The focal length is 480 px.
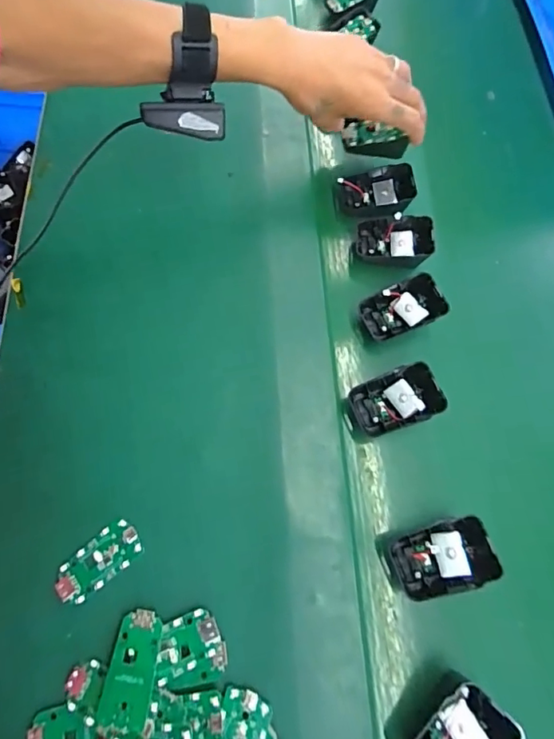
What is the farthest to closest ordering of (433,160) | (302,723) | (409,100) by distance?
(433,160) → (409,100) → (302,723)

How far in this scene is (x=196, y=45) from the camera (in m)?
0.32

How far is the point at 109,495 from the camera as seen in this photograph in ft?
1.30

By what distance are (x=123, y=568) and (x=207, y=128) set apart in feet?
1.15

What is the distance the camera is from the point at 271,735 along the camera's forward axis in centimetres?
35.8

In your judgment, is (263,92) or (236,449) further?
(263,92)

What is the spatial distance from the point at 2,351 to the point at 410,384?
1.165ft

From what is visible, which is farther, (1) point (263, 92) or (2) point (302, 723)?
(1) point (263, 92)

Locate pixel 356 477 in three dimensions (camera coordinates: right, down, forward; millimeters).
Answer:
(62, 83, 424)

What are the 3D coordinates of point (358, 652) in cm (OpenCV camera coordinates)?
(5.4, 19.2, 38.3)

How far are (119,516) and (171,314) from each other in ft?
0.58

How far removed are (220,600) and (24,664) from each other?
141mm

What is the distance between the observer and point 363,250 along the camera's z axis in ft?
1.53

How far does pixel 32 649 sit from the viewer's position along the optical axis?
0.36 meters

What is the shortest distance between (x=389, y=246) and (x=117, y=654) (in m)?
0.39

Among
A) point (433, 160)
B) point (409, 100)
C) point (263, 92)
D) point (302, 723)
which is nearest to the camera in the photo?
point (302, 723)

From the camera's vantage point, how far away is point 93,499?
0.39m

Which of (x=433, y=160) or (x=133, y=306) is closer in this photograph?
(x=133, y=306)

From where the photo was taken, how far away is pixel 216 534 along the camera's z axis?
393 mm

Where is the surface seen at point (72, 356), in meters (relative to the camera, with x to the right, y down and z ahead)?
(-0.185, -0.014, 0.422)

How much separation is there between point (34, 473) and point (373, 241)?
0.37 m

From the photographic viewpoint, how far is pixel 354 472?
0.42m

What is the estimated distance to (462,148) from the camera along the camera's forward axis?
544 millimetres
